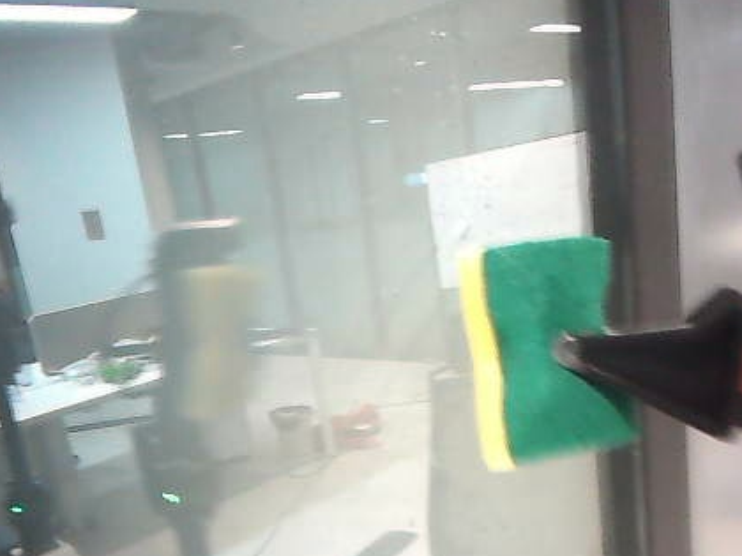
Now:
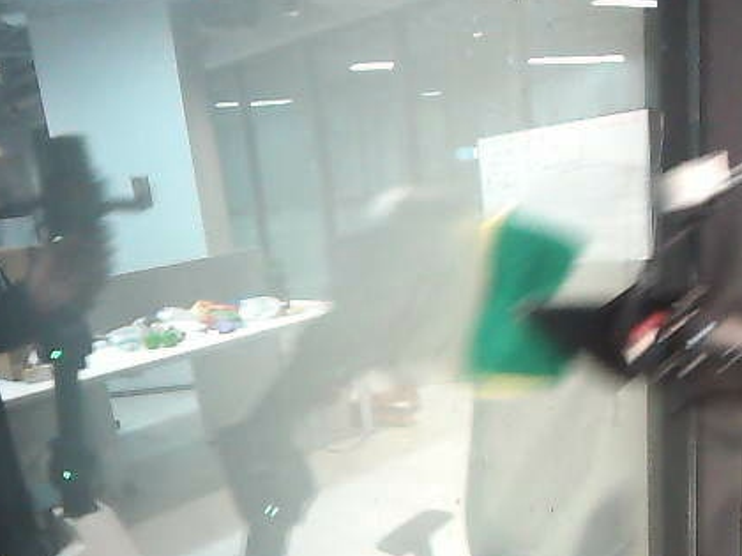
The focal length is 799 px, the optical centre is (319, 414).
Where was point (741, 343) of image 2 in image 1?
moved
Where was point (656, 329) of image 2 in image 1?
moved
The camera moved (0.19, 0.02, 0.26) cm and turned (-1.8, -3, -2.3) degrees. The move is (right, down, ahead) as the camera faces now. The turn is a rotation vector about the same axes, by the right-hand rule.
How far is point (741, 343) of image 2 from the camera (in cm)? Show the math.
Same point in image 1: it moved, so can't triangulate
Estimated depth ~ 43.1 cm
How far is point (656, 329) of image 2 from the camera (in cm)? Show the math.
Same point in image 1: it moved, so can't triangulate
Estimated depth ~ 45.1 cm
